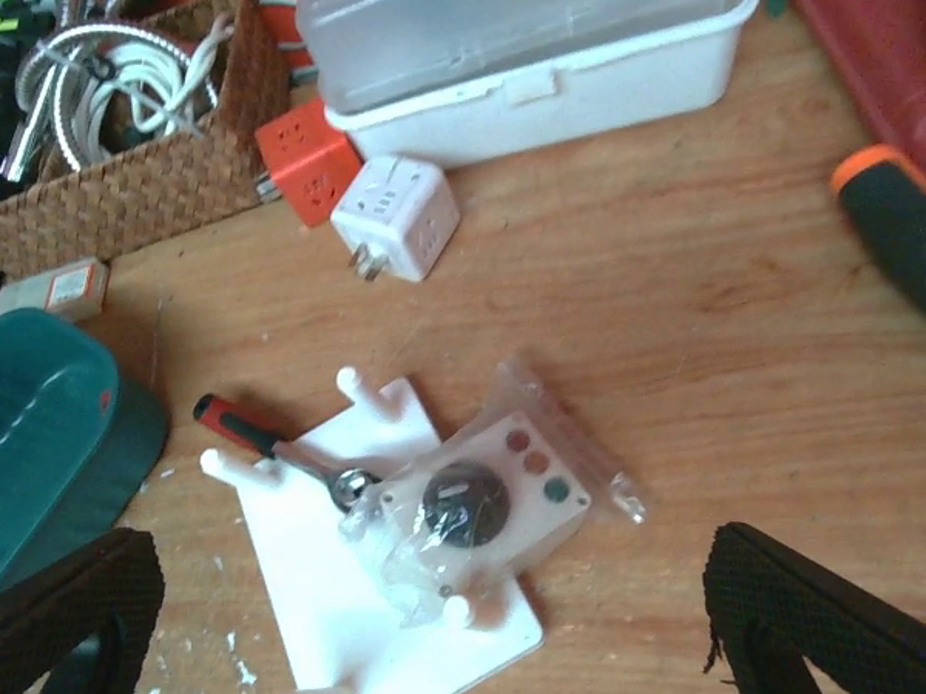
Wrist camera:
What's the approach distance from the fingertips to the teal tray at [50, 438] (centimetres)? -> 28.0
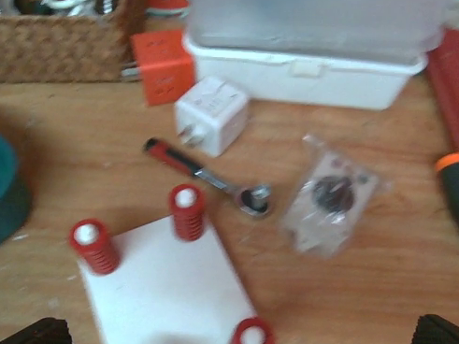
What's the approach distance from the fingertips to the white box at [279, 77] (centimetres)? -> 36.5
